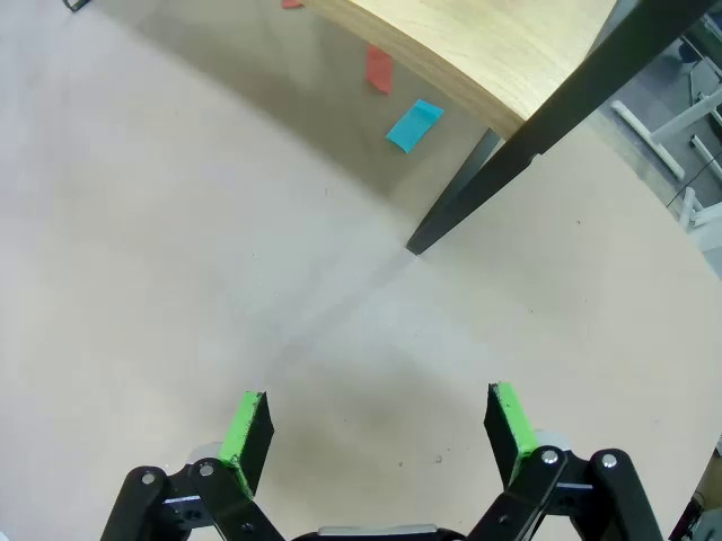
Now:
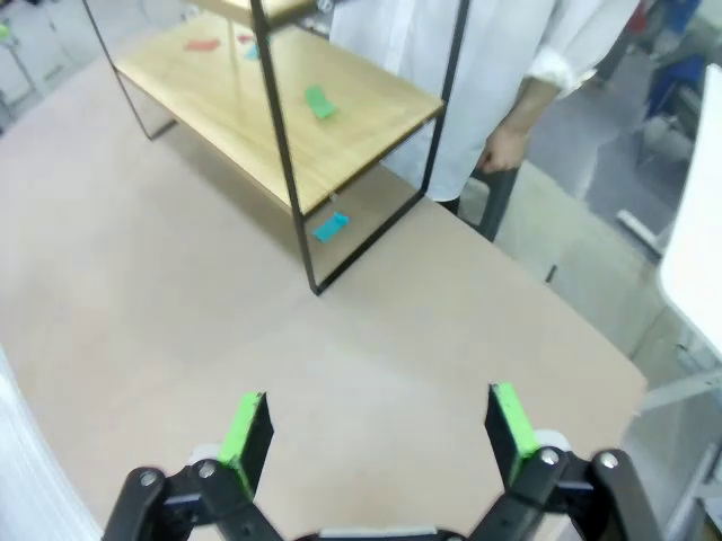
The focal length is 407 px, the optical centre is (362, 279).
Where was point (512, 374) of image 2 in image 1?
[661, 344]
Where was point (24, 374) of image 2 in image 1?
out of view
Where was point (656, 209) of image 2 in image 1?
[646, 101]
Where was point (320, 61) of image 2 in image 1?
out of view
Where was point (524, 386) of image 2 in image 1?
[670, 356]
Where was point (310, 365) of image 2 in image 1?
[423, 375]
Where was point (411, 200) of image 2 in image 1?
hidden
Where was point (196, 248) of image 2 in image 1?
[173, 180]
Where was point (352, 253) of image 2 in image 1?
[460, 172]
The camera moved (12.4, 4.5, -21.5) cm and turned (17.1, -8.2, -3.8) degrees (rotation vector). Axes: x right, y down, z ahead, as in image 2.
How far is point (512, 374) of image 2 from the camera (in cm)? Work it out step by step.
In image 1: (661, 344)
Lens distortion: too large to triangulate
Estimated depth: about 43.3 cm
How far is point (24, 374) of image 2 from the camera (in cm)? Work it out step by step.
In image 1: out of view, so can't triangulate
Estimated depth: about 41.1 cm
